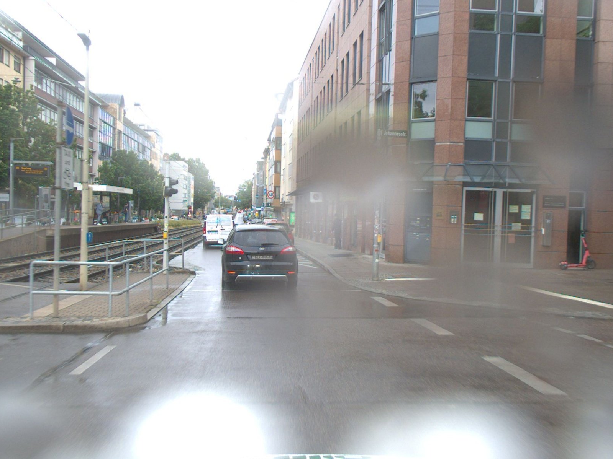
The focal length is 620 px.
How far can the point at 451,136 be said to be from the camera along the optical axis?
2001cm

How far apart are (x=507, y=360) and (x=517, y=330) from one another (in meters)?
1.98

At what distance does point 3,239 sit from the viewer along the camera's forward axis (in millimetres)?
25203

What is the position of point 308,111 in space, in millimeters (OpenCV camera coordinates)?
(162, -9038, 49518)

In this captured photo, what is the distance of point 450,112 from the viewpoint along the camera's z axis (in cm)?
1999

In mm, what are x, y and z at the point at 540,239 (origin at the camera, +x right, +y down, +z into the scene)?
(7638, 316, 20403)

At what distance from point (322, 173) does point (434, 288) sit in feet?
86.6

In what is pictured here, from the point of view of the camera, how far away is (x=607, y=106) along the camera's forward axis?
2048cm

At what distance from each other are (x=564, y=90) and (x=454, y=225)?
18.1 ft

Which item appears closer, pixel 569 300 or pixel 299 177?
pixel 569 300

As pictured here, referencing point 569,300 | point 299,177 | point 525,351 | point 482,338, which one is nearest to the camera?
point 525,351

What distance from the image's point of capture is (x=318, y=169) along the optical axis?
42.4m

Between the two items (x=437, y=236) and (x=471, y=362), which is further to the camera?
(x=437, y=236)

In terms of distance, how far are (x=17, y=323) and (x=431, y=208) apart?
14.7 metres

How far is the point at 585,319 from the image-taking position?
33.2 ft

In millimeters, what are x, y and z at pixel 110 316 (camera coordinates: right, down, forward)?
(-2915, 1232, 9137)

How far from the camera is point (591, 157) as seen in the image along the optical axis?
818 inches

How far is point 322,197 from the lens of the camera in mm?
39193

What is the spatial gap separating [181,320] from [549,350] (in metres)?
5.41

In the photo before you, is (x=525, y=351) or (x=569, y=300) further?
(x=569, y=300)

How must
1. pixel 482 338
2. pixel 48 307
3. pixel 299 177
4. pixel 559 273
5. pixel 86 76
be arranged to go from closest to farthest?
pixel 482 338
pixel 48 307
pixel 86 76
pixel 559 273
pixel 299 177

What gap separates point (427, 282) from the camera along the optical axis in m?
15.6

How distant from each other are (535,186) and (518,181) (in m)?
0.96
